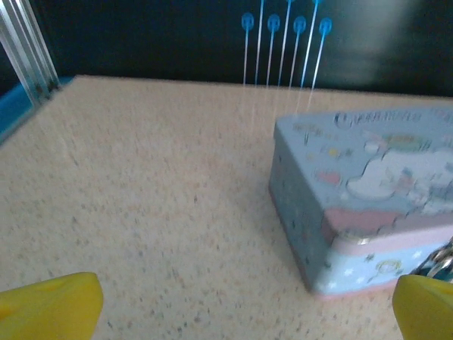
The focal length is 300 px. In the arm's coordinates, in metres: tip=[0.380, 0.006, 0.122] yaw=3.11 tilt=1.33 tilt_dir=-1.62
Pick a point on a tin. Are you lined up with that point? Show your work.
Tin: pixel (379, 189)
Going straight down, the gripper lands: below the image
Gap right in the image ≈ 0.085 m
Gap up in the image ≈ 0.089 m
Image right, in the arm's axes = (cos(yaw), sin(yaw)) = (cos(3.11), sin(3.11)) = (-1.000, 0.032)
Image up, in the arm's axes = (-sin(yaw), cos(yaw)) = (-0.032, -1.000)
Move = gap right × image right + gap up × image up = 0.085 × (-1.000, 0.032) + 0.089 × (-0.032, -1.000) = (-0.088, -0.086) m
Target = tip + move = (0.380, 0.006) + (-0.088, -0.086) = (0.292, -0.080) m
Distance to move = √((-0.088)² + (-0.086)²) = 0.123 m
Lined up (within 0.02 m)? 0.123 ≥ 0.02, so no
